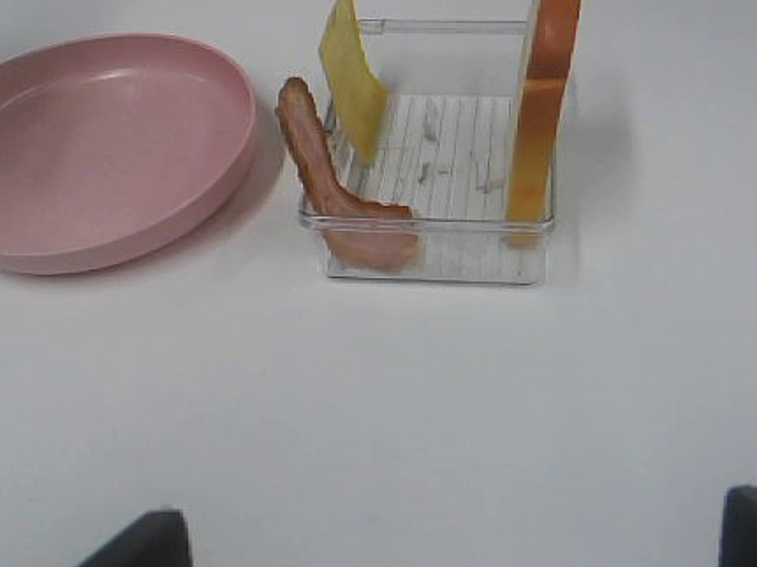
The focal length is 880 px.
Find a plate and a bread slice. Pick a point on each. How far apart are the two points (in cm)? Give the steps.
Plate: pixel (80, 155), depth ≈ 55.3 cm
Bread slice: pixel (553, 20), depth ≈ 41.8 cm
Gap in the image plane ≈ 28.1 cm
Depth gap = 55.3 − 41.8 = 13.5 cm
Total distance = √(gap in the image plane² + depth gap²) = √(28.1² + 13.5²) = 31.2 cm
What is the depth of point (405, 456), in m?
0.409
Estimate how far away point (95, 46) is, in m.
0.597
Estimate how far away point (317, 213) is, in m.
0.455
